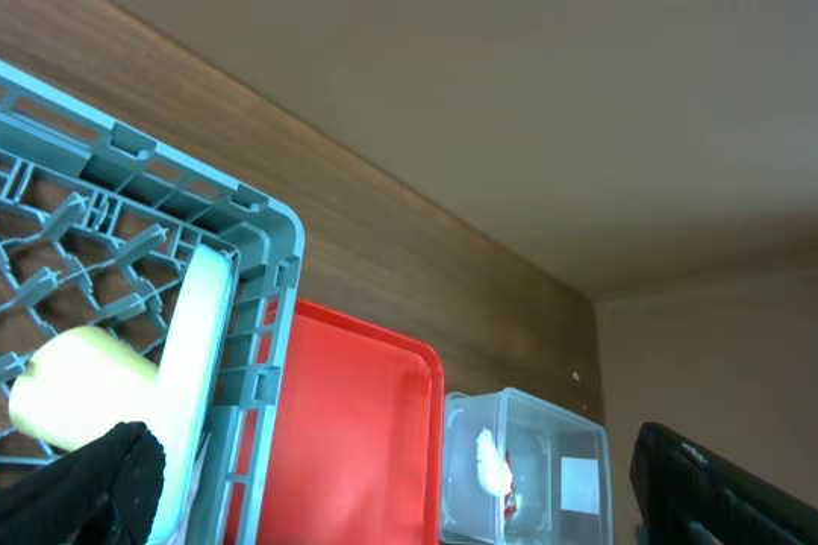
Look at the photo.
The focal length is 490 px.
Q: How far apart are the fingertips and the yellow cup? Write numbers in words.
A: twenty-eight centimetres
